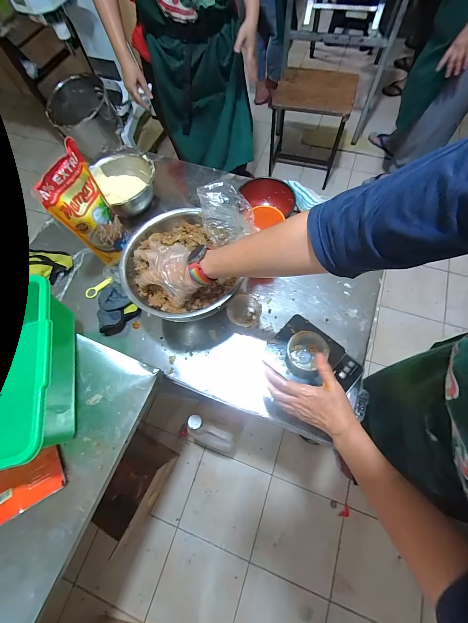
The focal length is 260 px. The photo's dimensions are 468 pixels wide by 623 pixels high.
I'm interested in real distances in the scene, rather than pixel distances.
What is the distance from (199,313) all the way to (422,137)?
1582mm

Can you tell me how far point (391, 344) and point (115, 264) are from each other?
1330 mm

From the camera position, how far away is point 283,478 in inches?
42.32

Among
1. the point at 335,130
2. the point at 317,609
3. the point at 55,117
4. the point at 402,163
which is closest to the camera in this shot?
the point at 317,609

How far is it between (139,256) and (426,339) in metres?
1.411

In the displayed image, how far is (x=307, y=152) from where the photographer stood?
1.823m

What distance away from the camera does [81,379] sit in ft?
1.653

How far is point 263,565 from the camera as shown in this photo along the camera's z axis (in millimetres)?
993

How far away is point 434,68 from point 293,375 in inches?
54.15

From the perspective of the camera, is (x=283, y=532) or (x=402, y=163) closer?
(x=283, y=532)

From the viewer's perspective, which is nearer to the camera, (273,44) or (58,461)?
(58,461)

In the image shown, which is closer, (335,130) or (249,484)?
(249,484)

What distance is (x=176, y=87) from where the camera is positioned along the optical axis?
2.941 feet

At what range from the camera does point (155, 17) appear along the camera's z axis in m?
0.774

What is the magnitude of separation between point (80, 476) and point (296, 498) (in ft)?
3.017

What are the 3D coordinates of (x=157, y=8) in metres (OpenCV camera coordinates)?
(-0.225, -0.892, 0.757)

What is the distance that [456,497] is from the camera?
30.7cm

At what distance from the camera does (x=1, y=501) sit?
1.434 feet

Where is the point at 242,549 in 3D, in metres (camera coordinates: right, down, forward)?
(0.032, 0.939, 1.015)

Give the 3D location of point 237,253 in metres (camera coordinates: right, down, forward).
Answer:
(0.005, -0.083, 0.366)

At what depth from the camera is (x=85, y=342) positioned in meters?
0.541

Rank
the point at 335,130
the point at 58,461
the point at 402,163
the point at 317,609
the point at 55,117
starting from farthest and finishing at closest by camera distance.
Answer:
the point at 335,130 → the point at 55,117 → the point at 402,163 → the point at 317,609 → the point at 58,461

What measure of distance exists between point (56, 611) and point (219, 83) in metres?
2.001
